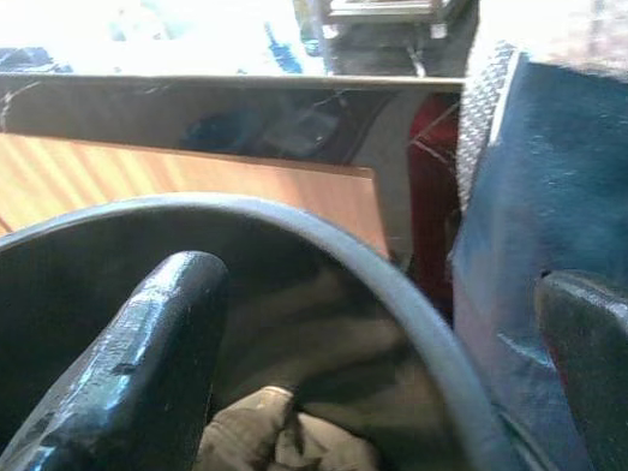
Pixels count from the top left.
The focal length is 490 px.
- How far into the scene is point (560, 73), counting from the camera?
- Roughly 0.214 m
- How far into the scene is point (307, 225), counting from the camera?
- Roughly 0.170 m
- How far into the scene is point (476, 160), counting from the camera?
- Roughly 0.345 m
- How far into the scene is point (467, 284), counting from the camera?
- Roughly 0.408 m
